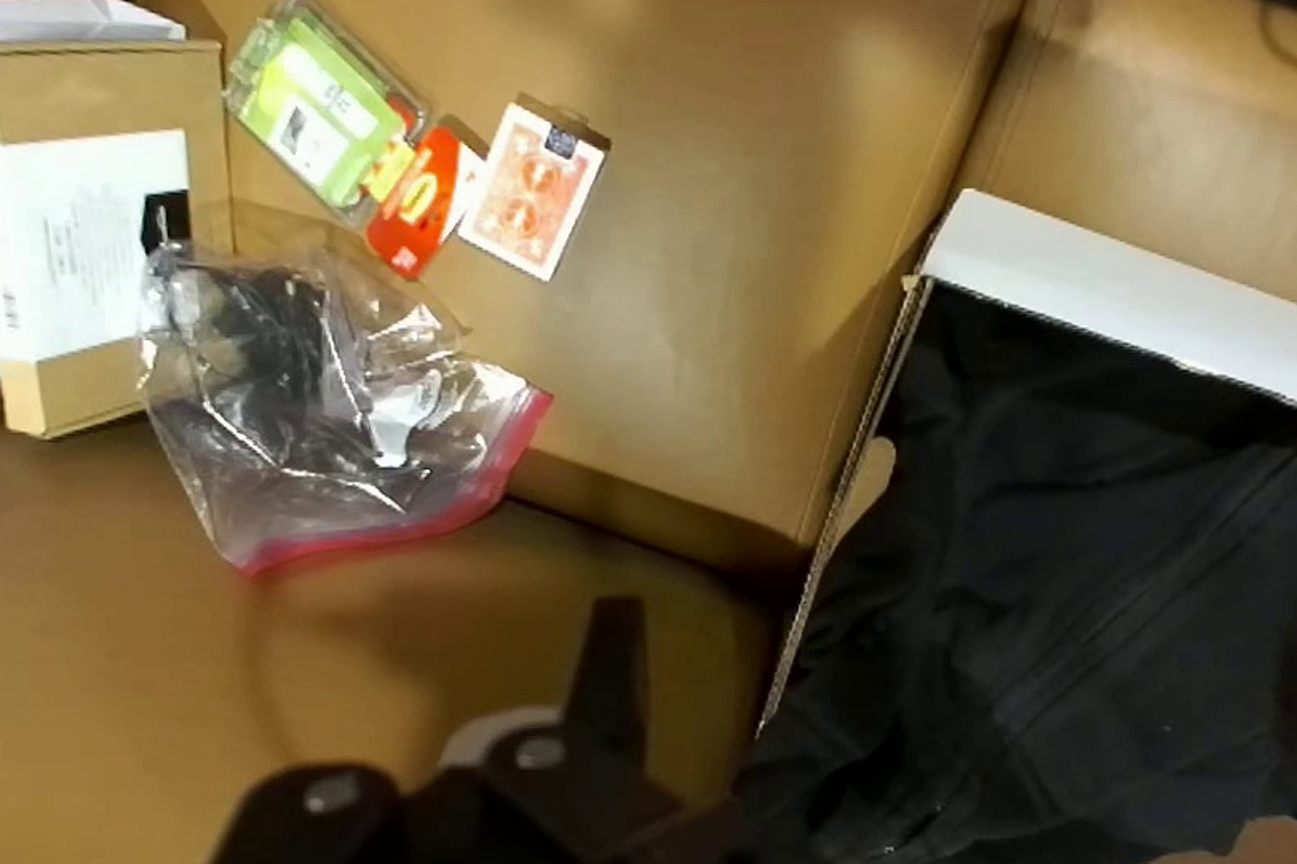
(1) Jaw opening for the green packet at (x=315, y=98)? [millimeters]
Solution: around 117 millimeters
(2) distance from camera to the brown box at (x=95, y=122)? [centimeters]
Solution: around 71.7 centimeters
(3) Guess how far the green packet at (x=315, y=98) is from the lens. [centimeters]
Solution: around 78.1 centimeters
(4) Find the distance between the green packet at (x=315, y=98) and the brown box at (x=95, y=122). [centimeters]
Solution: around 13.4 centimeters
